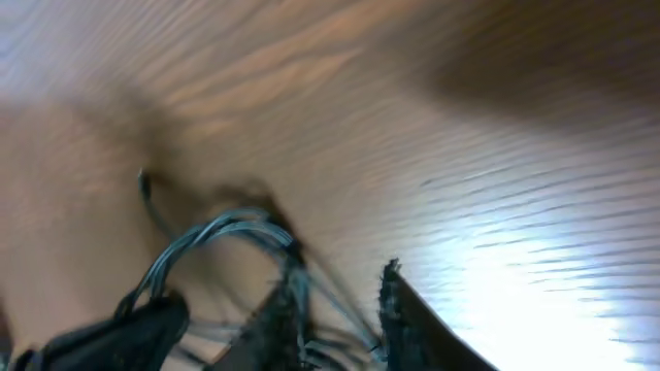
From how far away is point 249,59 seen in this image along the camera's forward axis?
21.0 cm

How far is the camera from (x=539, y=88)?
0.437 feet

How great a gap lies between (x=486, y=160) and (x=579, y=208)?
0.040 meters

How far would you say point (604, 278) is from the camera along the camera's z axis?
13.6 centimetres

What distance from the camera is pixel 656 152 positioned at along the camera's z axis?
11.9 cm

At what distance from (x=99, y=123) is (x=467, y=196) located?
34.7cm

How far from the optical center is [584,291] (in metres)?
0.141

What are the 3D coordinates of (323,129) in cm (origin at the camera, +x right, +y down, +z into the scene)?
(-0.2, -3.1, 19.3)

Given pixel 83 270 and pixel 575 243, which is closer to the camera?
pixel 575 243

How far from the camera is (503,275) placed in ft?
0.517

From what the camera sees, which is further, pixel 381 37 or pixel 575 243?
pixel 381 37

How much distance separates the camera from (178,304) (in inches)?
9.69

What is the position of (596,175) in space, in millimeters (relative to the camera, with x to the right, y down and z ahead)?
(106, -3, 130)

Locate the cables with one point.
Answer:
(232, 232)

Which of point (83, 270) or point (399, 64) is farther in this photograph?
point (83, 270)

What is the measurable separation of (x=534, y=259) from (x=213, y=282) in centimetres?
24.2

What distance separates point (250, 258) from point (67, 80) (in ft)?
0.930

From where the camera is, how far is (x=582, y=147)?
13.0 centimetres
